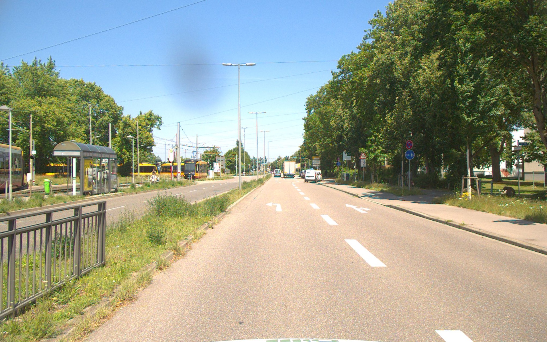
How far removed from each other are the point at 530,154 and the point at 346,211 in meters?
44.8

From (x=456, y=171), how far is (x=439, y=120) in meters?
4.61

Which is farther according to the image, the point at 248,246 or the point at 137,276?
the point at 248,246

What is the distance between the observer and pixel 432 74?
3143 centimetres

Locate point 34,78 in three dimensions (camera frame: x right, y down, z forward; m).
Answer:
(-42.10, -14.70, 79.41)

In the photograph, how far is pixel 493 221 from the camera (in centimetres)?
1386

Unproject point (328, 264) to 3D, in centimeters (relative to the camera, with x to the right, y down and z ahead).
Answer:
(83, 152, 763)

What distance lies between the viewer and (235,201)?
2121cm

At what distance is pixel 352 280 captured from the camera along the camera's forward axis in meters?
6.69

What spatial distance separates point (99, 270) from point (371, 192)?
27.6 m

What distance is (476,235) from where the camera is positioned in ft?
37.7

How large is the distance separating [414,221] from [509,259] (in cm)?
674

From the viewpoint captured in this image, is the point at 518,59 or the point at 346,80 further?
the point at 346,80

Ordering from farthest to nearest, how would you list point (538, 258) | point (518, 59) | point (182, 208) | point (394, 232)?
point (518, 59), point (182, 208), point (394, 232), point (538, 258)

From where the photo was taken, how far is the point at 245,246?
935 centimetres

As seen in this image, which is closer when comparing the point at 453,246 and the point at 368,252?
the point at 368,252

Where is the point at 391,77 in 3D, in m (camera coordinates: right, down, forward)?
(9.90, -7.52, 40.14)

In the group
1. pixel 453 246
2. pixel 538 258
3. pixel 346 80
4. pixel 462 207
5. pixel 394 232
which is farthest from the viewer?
pixel 346 80

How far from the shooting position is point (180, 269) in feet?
23.4

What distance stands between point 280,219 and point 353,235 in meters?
4.03

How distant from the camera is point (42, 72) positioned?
7976cm

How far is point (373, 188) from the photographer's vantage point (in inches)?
1485

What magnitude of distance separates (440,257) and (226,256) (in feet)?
12.6
